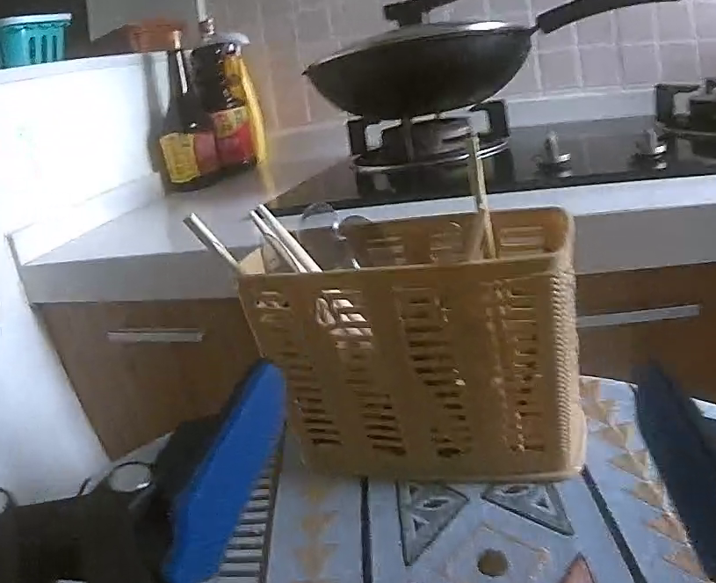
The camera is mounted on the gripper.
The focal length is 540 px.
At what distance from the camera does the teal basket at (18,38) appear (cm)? 69.3 centimeters
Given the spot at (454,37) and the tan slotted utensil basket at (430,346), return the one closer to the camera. the tan slotted utensil basket at (430,346)
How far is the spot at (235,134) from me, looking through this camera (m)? 0.929 meters
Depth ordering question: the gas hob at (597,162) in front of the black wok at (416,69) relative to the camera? yes
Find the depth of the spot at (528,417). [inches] 10.9 inches
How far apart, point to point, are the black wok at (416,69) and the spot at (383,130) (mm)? 160 millimeters
